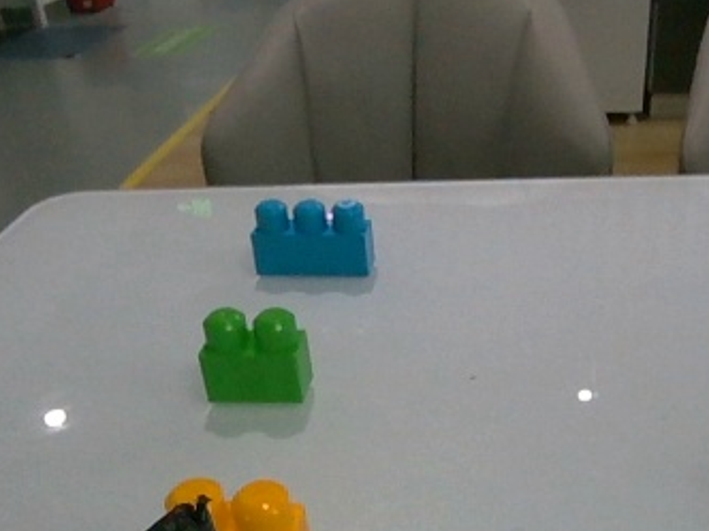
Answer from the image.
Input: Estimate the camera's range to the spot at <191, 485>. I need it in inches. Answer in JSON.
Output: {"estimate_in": 16.5}
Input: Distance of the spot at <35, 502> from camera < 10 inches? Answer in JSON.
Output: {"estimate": false}
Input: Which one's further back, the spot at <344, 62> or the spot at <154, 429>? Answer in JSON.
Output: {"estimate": "spot at <344, 62>"}
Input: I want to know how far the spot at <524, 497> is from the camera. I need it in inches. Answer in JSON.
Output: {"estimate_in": 18.0}
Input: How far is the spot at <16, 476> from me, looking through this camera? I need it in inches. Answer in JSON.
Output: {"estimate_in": 20.7}
